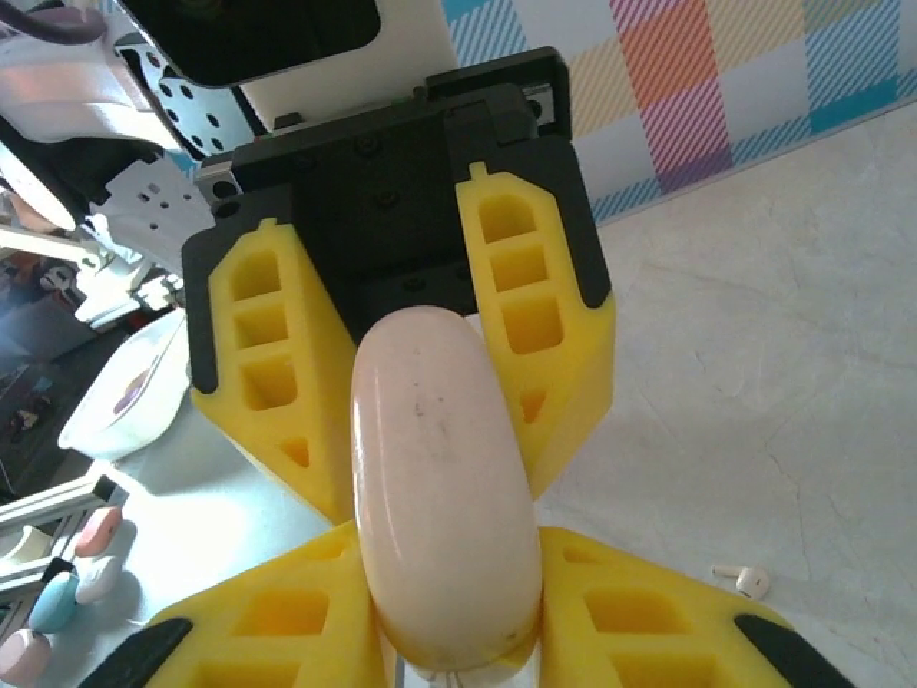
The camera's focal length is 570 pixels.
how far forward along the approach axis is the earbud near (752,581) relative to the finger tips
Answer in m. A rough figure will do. Roughly 0.16 m
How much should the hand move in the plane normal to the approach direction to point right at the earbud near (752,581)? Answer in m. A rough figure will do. 0.17 m right, 0.19 m down
